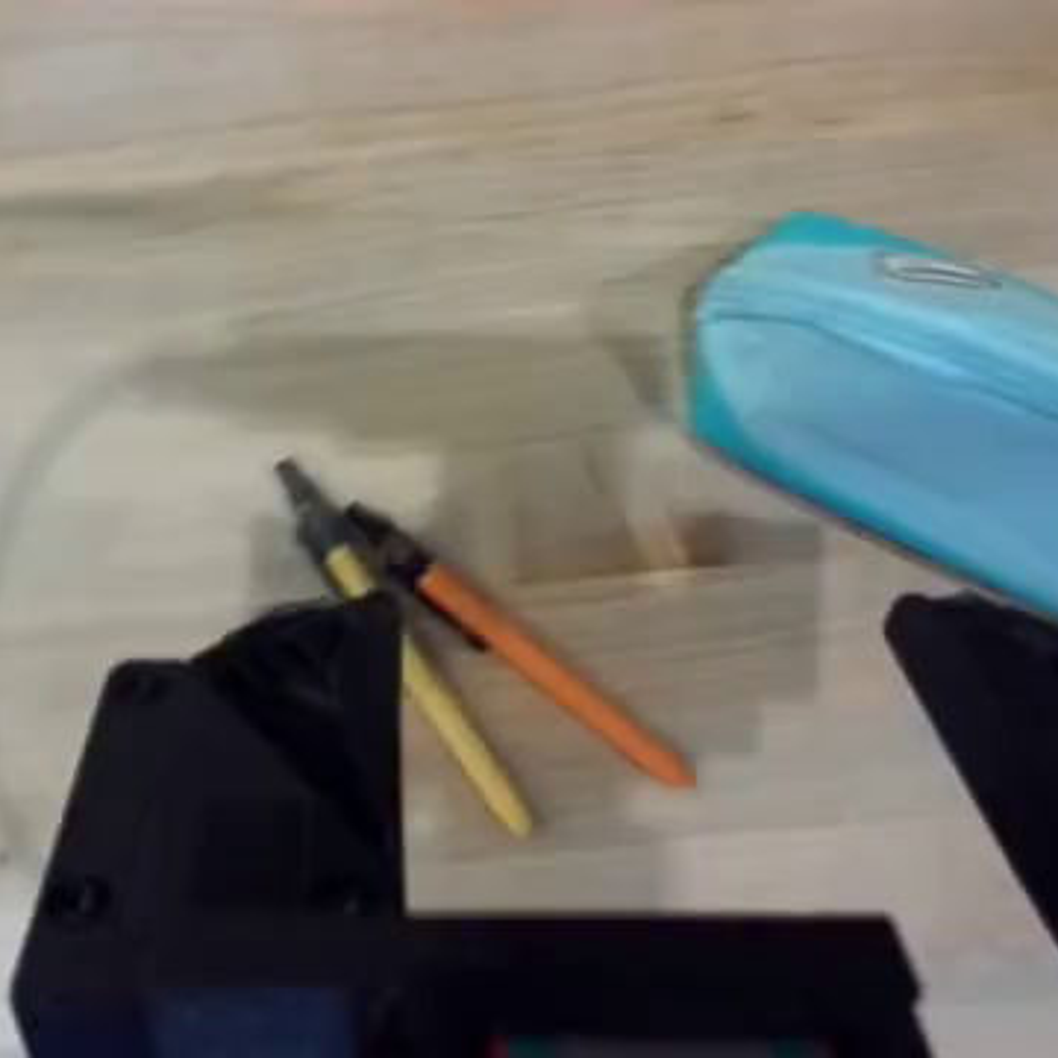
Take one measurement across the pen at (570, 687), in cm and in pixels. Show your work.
Real span ≈ 14.3 cm
Edges: (348, 516), (693, 781)
Span in pixels = √((693 − 348)² + (781 − 516)²) = 435 px
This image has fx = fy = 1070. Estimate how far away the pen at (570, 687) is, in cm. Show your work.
Depth = focal length × real span ÷ span in pixels = 1070 × 14.3 ÷ 435 = 35.2 cm
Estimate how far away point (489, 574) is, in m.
0.35
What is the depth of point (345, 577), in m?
0.34
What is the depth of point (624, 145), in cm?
34.7
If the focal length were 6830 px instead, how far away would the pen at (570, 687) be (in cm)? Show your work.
Depth = focal length × real span ÷ span in pixels = 6830 × 14.3 ÷ 435 = 224.5 cm
